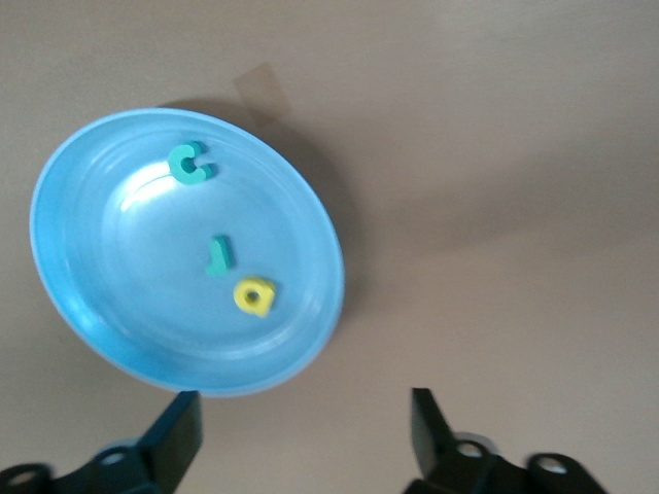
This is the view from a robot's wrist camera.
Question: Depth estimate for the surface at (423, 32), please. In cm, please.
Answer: 20.8 centimetres

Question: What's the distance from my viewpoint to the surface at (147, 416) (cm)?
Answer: 34.0 centimetres

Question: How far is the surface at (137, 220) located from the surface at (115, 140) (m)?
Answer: 0.054 metres

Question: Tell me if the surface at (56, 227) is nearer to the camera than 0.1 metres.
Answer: no

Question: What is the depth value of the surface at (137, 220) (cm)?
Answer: 26.1 centimetres

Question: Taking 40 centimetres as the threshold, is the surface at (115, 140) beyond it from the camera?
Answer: no

